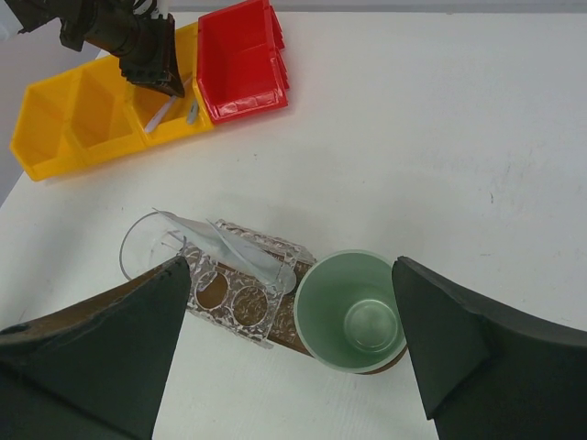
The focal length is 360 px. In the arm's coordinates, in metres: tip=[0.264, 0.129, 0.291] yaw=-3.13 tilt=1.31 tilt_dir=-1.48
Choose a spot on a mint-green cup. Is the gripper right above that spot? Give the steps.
Mint-green cup: pixel (345, 307)
Going straight down, the gripper lands at: (366, 333)
Error right in the image ≈ -0.019 m
Error up in the image ≈ 0.025 m
Image right, in the arm's axes = (cos(yaw), sin(yaw)) = (cos(-3.13), sin(-3.13)) = (-1.000, -0.012)
Image up, in the arm's axes = (-sin(yaw), cos(yaw)) = (0.012, -1.000)
Move = error right × image right + error up × image up = -0.019 × (-1.000, -0.012) + 0.025 × (0.012, -1.000) = (0.019, -0.025) m
New position = tip + move = (0.264, 0.129) + (0.019, -0.025) = (0.283, 0.104) m
Length of the move = √(0.019² + (-0.025)²) = 0.031 m
Lined up (within 0.02 m)? 0.031 ≥ 0.02, so no
